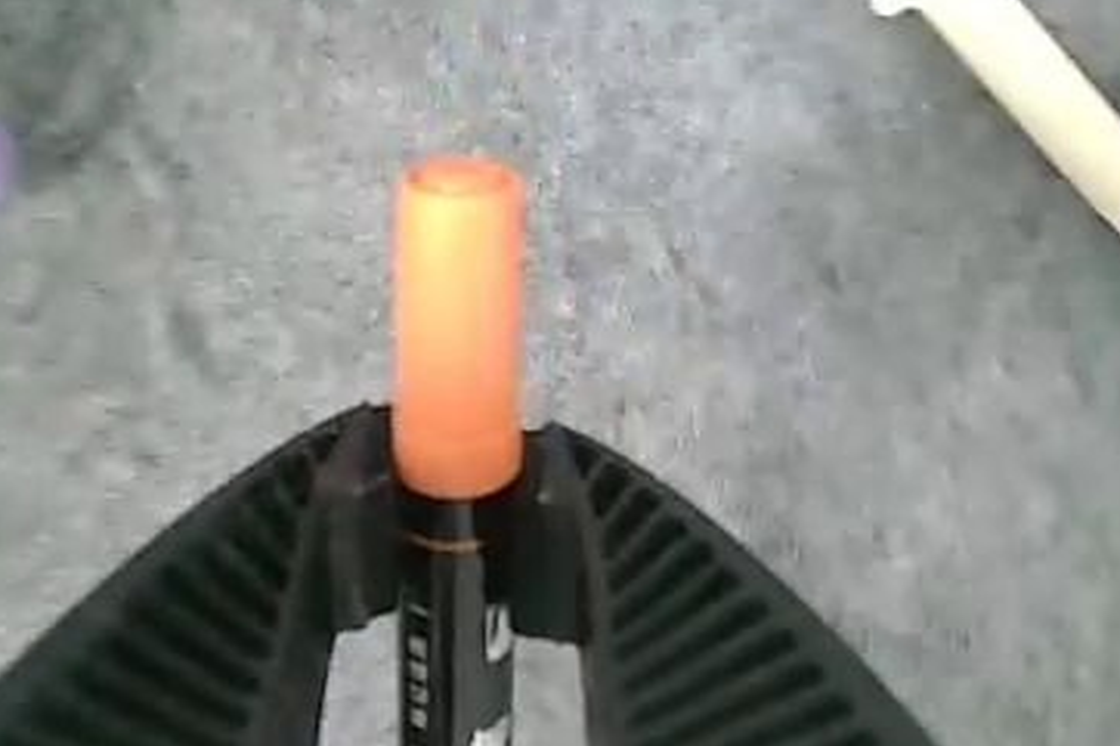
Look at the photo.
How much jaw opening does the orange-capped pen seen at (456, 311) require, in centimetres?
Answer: 1.1 centimetres, roughly.
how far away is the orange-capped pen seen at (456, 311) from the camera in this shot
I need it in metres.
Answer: Its depth is about 0.120 metres.
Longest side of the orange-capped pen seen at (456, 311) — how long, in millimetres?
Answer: Probably 31 millimetres.
